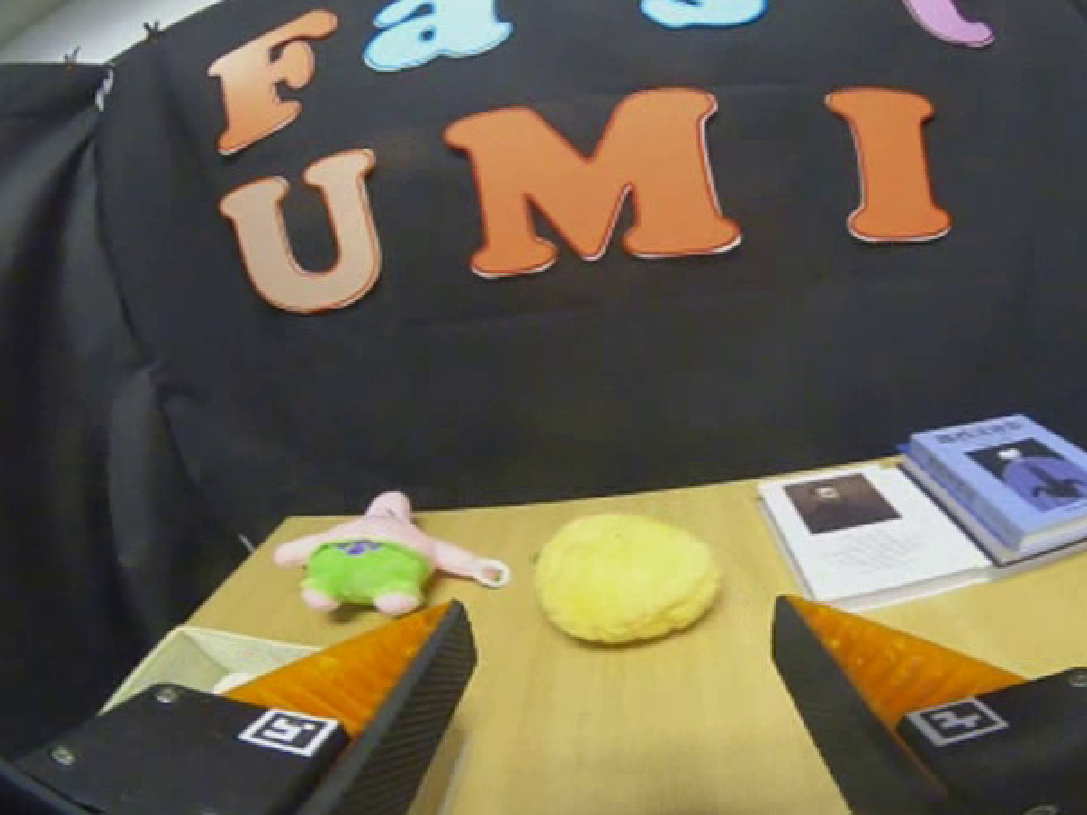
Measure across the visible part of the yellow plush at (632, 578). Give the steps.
True span ≈ 15.5 cm
Edges: (535, 578), (718, 578)
Span in pixels = 718 − 535 = 183 px
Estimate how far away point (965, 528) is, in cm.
53.3
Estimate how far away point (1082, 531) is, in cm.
42.5
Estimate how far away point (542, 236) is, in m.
0.710
